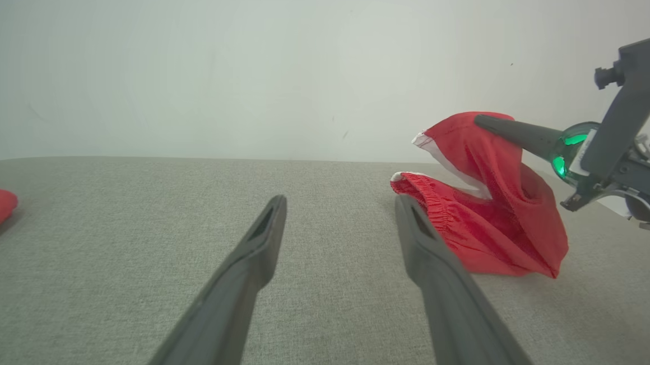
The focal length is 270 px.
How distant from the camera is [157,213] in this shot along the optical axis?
29.4 cm

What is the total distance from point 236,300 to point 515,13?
2.571 feet

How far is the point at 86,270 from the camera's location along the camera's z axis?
8.85 inches

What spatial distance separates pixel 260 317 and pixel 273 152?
1.497 feet

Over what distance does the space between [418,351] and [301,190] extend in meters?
0.231

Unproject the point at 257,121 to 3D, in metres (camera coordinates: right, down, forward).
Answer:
(-0.140, -0.129, 0.588)

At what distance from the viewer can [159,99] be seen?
1.769ft

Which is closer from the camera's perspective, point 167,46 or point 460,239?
point 460,239

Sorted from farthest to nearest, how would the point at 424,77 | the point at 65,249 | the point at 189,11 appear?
1. the point at 424,77
2. the point at 189,11
3. the point at 65,249

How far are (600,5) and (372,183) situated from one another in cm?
74.3

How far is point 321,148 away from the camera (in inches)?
25.19

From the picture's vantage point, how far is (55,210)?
0.939 feet

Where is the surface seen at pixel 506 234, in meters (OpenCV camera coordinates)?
(0.181, 0.051, 0.257)

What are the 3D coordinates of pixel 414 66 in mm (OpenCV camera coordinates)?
(195, -252, 593)

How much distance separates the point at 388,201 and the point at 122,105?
1.728 ft

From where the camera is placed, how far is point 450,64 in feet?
1.983

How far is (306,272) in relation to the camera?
0.242m

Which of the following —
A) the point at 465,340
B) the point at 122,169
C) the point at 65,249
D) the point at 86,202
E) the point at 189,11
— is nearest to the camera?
the point at 465,340

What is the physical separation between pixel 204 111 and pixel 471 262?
537 millimetres

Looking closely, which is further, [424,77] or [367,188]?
[424,77]

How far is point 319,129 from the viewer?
62.0cm

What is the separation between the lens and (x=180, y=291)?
8.50 inches
